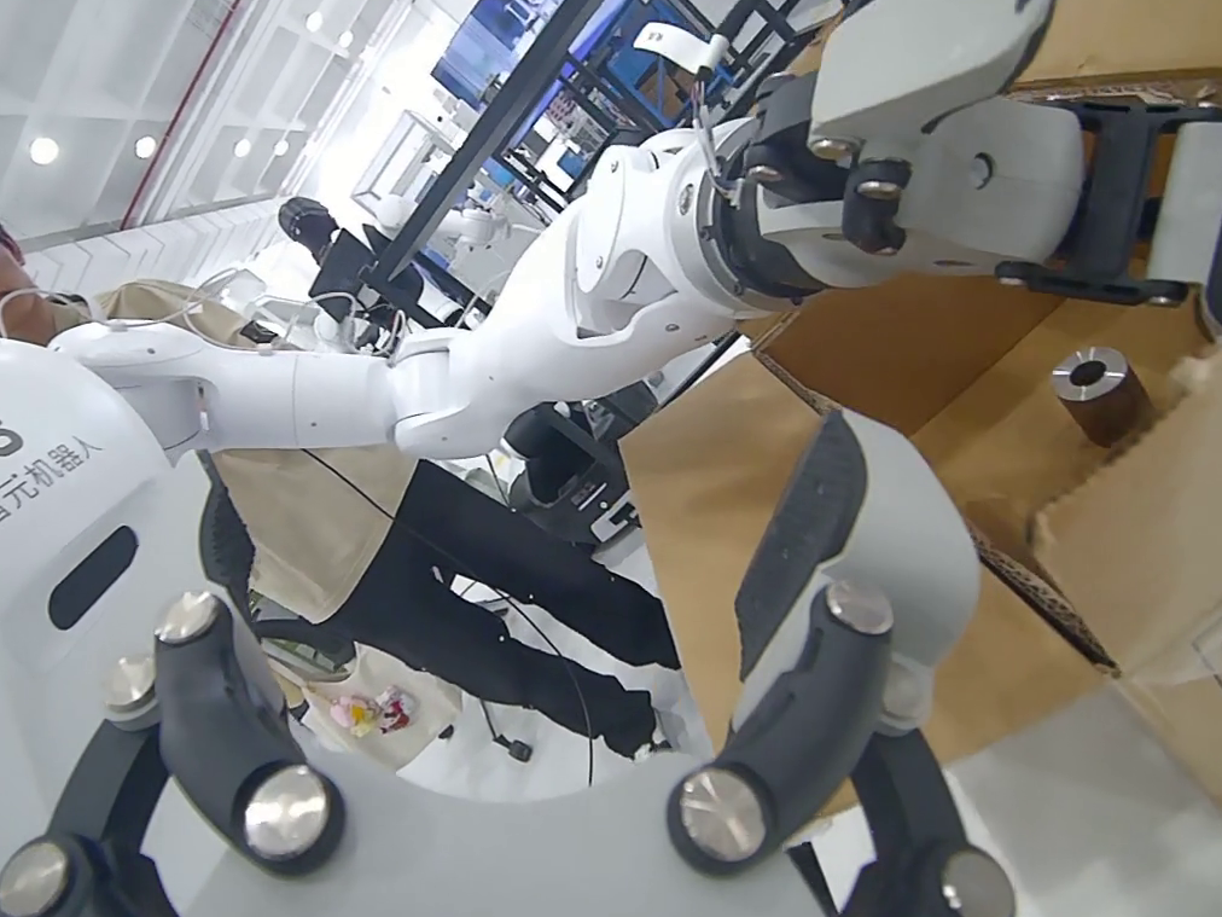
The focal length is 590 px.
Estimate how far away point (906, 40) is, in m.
0.095
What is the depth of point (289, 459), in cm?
92.9
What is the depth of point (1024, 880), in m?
0.254
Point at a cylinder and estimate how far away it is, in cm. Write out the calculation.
Pixel: (1095, 383)
Endpoints: (1071, 414), (1134, 373)
Size in the image = √((1134 − 1071)² + (414 − 373)²) = 75 px
Physical size ≈ 3.6 cm
Distance from the camera = focal length × physical size ÷ size in the image = 590 × 3.6 ÷ 75 = 28.3 cm
